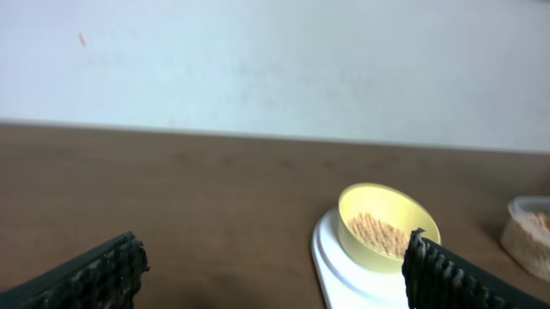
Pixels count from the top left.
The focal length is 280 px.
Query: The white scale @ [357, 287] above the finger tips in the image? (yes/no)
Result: No.
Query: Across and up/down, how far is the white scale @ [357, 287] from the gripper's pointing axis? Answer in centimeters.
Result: Aligning the claw with the white scale @ [357, 287] in gripper coordinates takes 8.8 cm right and 19.0 cm down.
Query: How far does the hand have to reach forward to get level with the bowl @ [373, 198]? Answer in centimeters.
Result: 24.2 cm or so.
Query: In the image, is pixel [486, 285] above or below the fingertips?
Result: Pixel [486, 285] appears below the fingertips in the image.
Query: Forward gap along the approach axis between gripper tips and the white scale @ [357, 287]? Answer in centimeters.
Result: I'd say 13.7 cm.
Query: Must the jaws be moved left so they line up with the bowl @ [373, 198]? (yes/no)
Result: No
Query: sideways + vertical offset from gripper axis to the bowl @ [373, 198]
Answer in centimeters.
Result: Aligning the claw with the bowl @ [373, 198] in gripper coordinates takes 13.0 cm right and 14.7 cm down.
